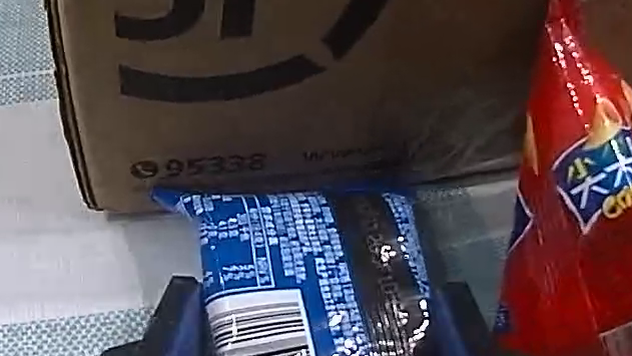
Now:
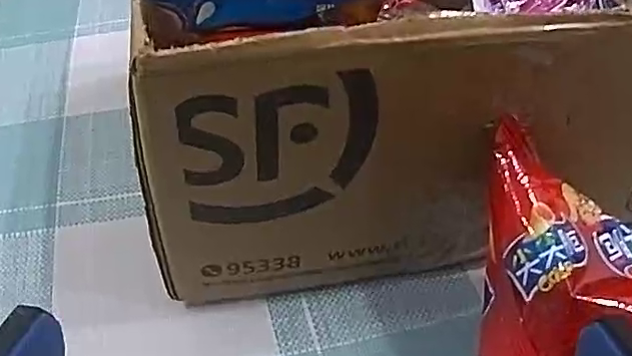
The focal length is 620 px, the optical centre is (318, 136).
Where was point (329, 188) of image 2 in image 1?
[318, 57]
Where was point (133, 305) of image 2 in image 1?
[38, 215]
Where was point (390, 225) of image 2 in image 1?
[388, 119]
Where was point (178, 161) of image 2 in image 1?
[108, 1]
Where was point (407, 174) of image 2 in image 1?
[425, 49]
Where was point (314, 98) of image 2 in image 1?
out of view
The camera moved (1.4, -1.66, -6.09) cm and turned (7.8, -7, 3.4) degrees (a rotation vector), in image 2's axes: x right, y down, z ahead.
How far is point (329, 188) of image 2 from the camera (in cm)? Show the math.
Match in image 1: (318, 57)
Lens distortion: small
Without the rotation = (318, 57) rotated by (-7.8, 7, -3.4) degrees = (392, 140)
Disparity in x = 392 − 329 = 63 px
Pixels from centre = 392 − 318 = 74 px
Depth = (focal length × move right − pixels from centre × move ahead) ÷ disparity = (620 × 1.4 − 74 × (-6.09)) ÷ 63 = (868 − (-450.66)) ÷ 63 = 1318.66 ÷ 63 = 20.9 cm
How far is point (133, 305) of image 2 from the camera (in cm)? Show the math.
Match in image 1: (38, 215)
Lens distortion: too large to triangulate
Depth ≈ 24.1 cm
